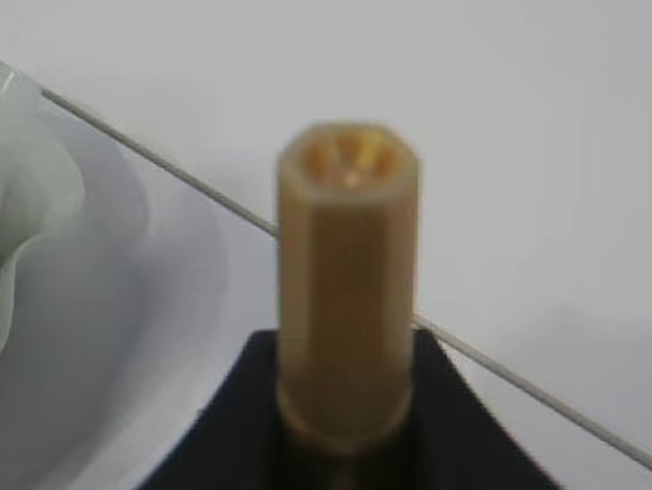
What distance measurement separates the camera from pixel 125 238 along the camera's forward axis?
15.41 inches

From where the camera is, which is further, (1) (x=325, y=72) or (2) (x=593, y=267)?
(1) (x=325, y=72)

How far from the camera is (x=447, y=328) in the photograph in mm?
351

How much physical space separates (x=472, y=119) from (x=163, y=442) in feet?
0.674

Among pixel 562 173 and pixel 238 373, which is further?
pixel 562 173

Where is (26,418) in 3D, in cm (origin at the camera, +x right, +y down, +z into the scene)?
(-11.2, 6.4, 34.0)

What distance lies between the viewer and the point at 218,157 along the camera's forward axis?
418 millimetres

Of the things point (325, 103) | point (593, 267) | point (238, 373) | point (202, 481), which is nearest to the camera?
point (202, 481)

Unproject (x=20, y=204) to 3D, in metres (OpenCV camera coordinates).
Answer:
(-0.128, -0.017, 0.374)

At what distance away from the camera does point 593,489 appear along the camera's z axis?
1.010 feet

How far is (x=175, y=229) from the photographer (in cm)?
39.2

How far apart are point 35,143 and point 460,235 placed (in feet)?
0.599

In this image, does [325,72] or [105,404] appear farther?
[325,72]

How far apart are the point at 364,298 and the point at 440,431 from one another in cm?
1.9

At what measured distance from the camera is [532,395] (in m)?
0.331

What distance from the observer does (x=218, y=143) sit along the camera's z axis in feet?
1.389

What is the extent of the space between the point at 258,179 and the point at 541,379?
155mm

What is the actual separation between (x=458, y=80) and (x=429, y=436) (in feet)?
1.204

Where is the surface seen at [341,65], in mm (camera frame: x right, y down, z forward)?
(8, -93, 452)

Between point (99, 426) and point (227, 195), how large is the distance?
0.117 meters

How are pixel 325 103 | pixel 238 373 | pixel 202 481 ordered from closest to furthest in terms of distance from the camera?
pixel 202 481 → pixel 238 373 → pixel 325 103

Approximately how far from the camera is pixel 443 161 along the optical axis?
15.97 inches

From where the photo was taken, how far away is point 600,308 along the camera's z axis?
1.150ft
